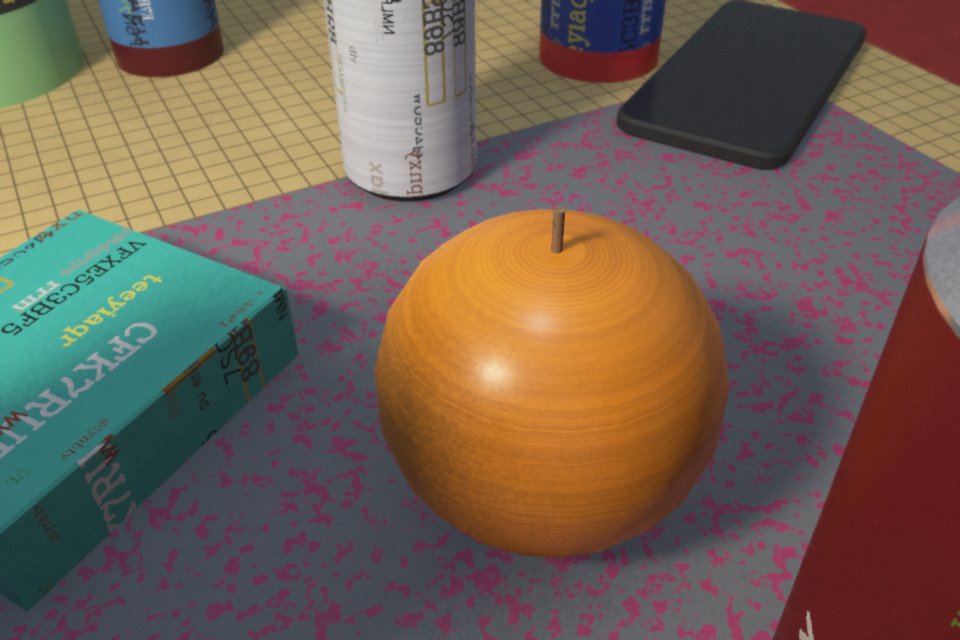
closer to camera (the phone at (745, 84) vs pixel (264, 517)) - Pixel (264, 517)
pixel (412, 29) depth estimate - 29.9 cm
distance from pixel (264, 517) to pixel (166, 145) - 21.1 cm
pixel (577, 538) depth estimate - 19.1 cm
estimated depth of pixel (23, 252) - 27.6 cm
